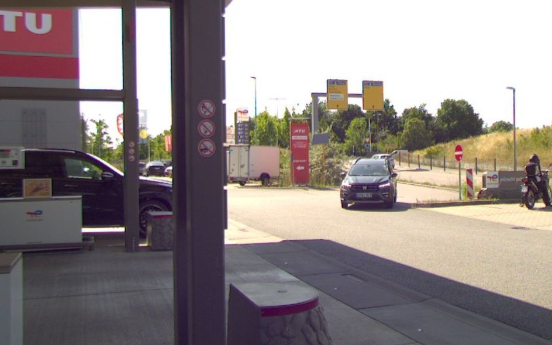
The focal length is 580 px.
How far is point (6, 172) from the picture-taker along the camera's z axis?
11.6m

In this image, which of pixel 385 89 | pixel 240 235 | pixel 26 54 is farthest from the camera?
pixel 385 89

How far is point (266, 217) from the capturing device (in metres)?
16.4

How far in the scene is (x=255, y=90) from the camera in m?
46.3

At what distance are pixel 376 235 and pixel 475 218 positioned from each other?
4821mm

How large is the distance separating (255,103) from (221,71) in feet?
141

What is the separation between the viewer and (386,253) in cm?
957

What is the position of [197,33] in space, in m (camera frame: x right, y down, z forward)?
(-0.45, -0.79, 3.46)

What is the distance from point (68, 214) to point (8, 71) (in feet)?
67.8

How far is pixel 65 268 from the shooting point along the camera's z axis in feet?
28.1

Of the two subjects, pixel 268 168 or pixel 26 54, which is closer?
pixel 26 54

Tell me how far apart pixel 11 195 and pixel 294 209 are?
9.29 metres

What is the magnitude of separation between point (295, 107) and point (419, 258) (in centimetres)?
3380

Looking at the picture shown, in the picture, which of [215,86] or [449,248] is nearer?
[215,86]

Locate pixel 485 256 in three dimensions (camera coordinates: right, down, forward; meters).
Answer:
(3.35, 1.30, 9.08)

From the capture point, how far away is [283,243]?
36.2 ft

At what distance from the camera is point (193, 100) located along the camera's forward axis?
3.46 m

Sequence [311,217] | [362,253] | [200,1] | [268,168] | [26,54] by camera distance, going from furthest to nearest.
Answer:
[268,168] > [26,54] > [311,217] > [362,253] > [200,1]

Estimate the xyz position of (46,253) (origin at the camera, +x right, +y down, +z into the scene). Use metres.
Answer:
(-3.77, 1.29, 9.95)

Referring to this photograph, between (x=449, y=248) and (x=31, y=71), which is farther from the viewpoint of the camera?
(x=31, y=71)

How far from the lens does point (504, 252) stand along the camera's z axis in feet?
30.8

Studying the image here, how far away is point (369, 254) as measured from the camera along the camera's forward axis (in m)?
9.48

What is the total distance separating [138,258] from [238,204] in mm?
11333
